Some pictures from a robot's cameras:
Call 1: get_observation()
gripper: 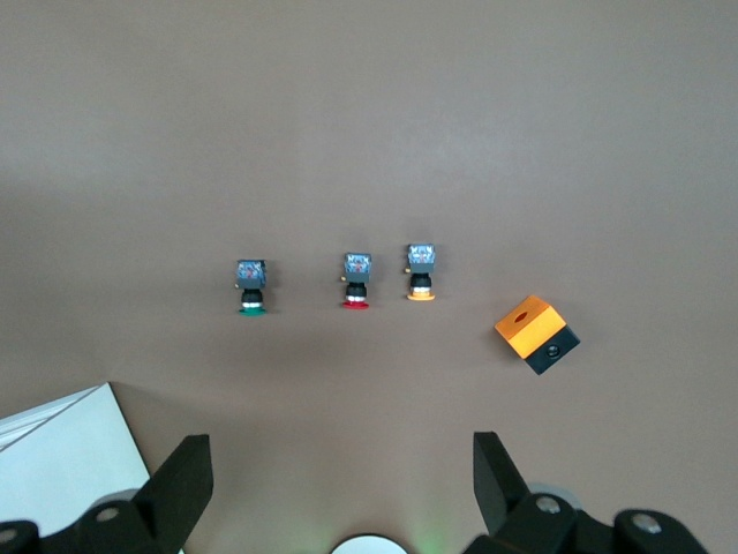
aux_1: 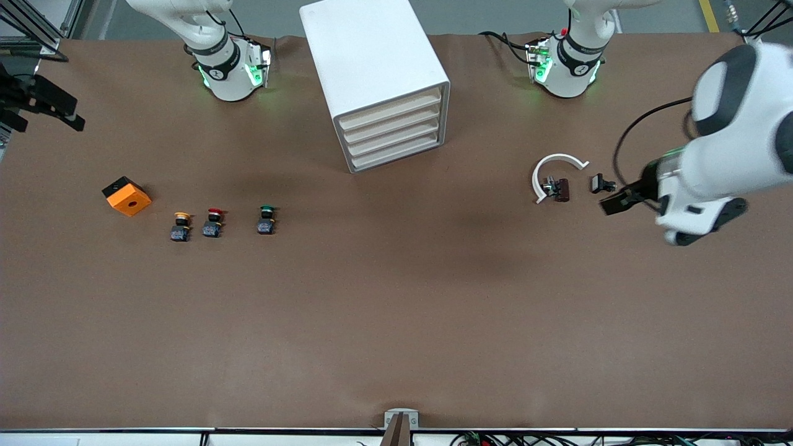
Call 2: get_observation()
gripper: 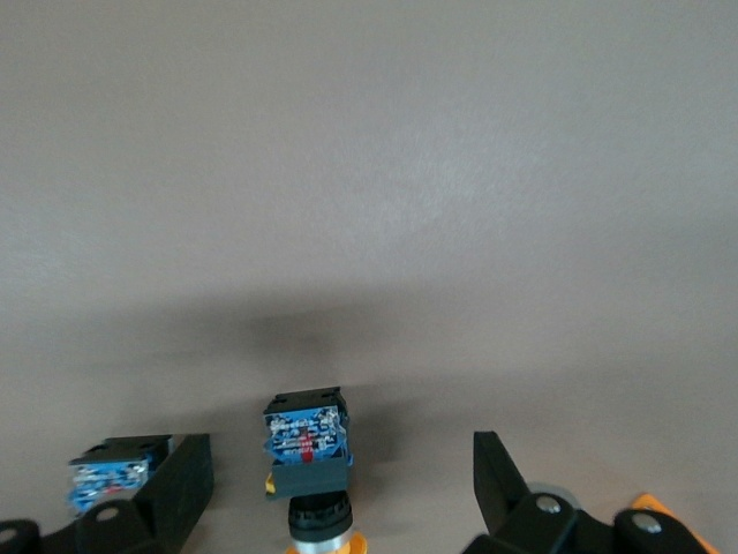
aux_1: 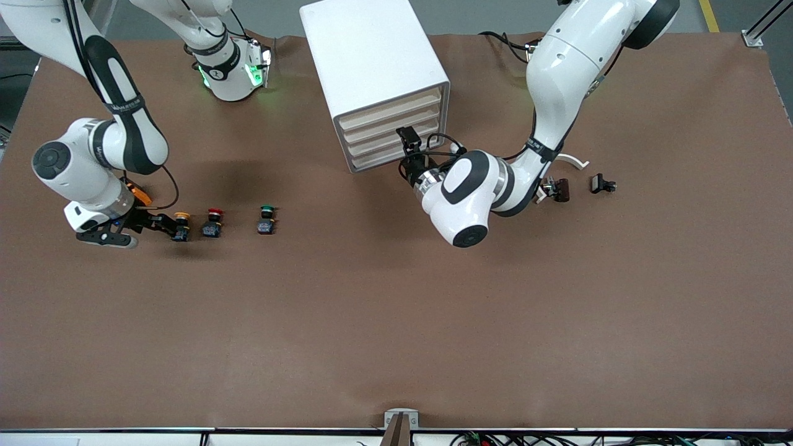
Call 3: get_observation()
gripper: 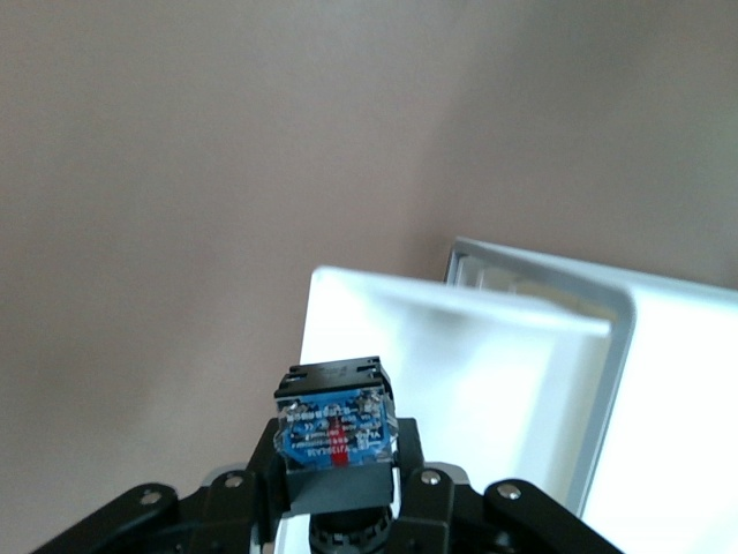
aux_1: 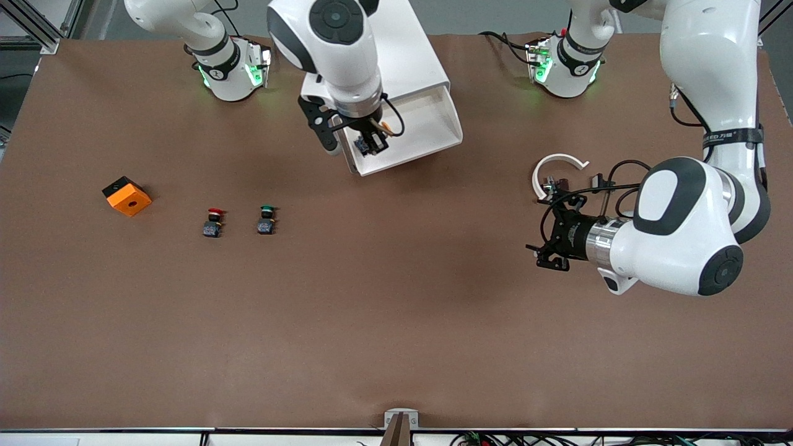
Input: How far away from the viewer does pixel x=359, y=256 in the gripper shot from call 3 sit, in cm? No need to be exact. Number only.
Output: 45
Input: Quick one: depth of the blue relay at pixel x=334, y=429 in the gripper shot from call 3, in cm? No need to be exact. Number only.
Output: 14
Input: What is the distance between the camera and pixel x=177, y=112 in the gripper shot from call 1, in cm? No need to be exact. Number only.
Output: 61
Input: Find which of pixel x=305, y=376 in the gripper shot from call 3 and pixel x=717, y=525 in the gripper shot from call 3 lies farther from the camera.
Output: pixel x=717, y=525 in the gripper shot from call 3
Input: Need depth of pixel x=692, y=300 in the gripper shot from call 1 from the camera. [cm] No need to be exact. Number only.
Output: 64
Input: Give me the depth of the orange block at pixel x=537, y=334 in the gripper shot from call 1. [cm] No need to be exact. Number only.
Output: 58
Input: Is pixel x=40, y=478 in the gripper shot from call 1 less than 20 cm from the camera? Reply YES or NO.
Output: NO.
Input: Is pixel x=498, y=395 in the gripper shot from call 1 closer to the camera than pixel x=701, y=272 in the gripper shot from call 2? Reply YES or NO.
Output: NO.
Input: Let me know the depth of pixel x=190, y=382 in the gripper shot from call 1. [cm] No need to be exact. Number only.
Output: 68
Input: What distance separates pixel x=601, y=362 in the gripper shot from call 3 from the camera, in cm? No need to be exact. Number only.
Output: 20
